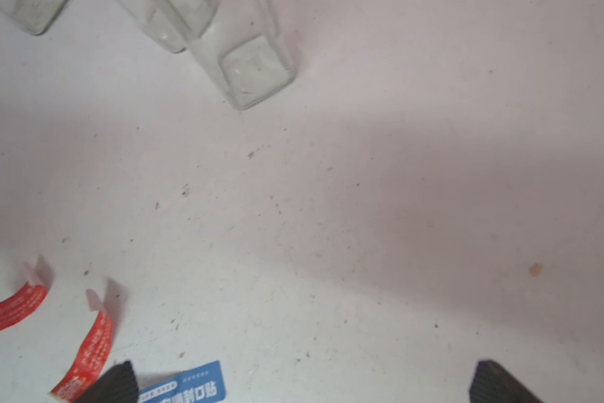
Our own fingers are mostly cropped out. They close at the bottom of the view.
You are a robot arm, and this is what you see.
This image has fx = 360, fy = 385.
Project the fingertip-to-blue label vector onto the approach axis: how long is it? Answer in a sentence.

The blue label lies ahead of the gripper tips, along the gripper axis, by 8.2 cm.

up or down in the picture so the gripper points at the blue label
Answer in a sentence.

Judging by the wrist camera, the tool tip reaches alignment with the blue label by moving down.

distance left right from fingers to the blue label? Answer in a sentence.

To line the gripper up with the blue label, it needs to move 7.1 cm to the left.

